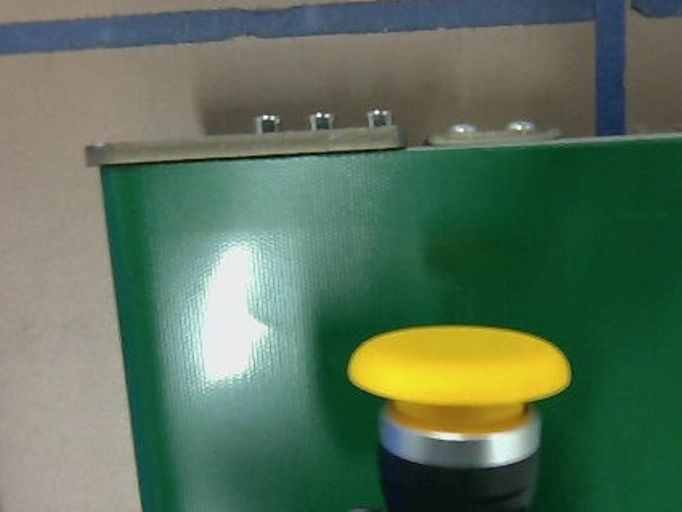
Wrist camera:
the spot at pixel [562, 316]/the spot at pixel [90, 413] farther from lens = spot at pixel [90, 413]
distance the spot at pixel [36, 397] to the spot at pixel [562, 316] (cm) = 19.4
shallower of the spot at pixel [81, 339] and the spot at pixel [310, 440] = spot at pixel [310, 440]
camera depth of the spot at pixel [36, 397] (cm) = 27.8
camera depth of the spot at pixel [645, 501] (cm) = 19.1
